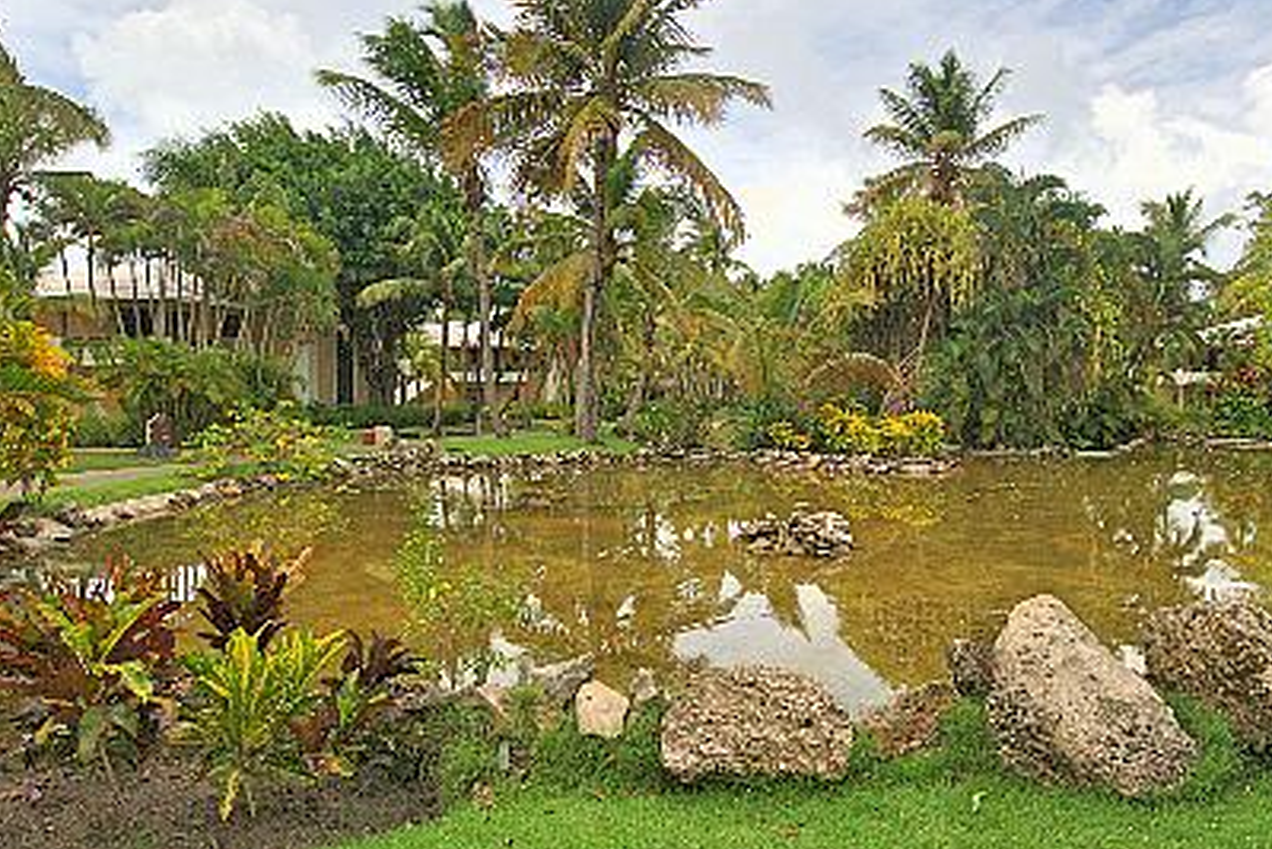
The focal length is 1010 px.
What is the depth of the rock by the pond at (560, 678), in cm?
491.8
